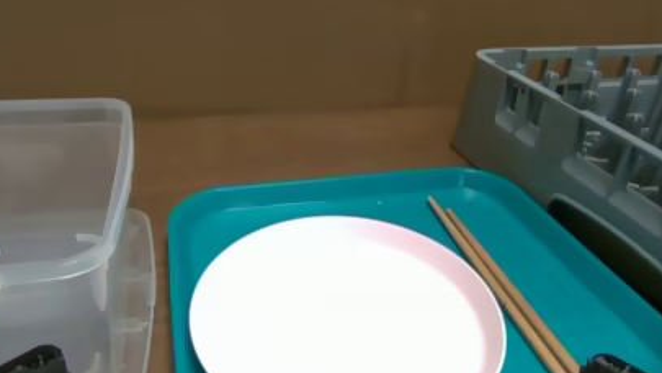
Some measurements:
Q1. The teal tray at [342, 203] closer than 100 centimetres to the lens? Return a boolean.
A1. true

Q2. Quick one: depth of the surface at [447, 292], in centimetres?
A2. 35.5 centimetres

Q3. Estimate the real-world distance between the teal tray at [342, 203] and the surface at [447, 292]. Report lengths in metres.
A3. 0.135 metres

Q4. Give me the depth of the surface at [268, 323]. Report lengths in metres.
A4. 0.325 metres

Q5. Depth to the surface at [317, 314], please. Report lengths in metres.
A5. 0.337 metres

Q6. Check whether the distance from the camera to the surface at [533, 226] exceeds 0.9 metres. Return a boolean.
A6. false

